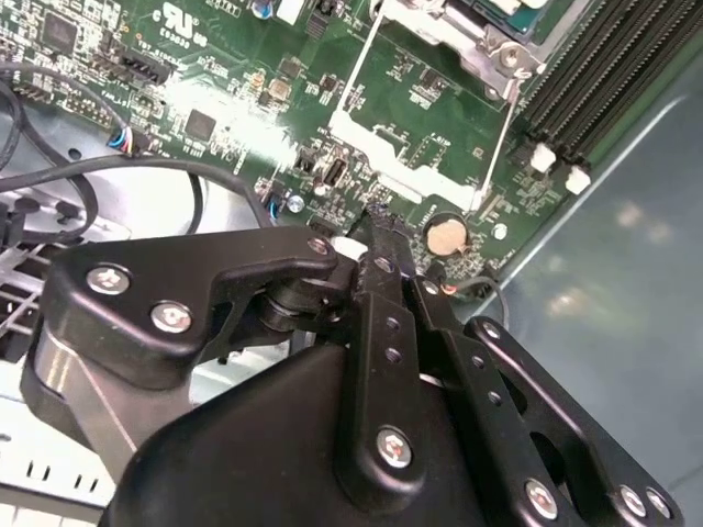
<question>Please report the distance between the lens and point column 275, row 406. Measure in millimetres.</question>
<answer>~67mm</answer>
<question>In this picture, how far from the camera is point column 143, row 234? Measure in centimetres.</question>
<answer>~22.8cm</answer>
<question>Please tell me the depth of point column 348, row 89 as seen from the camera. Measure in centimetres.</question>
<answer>~17.6cm</answer>
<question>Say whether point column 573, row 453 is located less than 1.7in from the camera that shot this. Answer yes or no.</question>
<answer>no</answer>
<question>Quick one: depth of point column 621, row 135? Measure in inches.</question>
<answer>~7.5in</answer>
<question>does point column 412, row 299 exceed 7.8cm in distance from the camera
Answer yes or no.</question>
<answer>yes</answer>
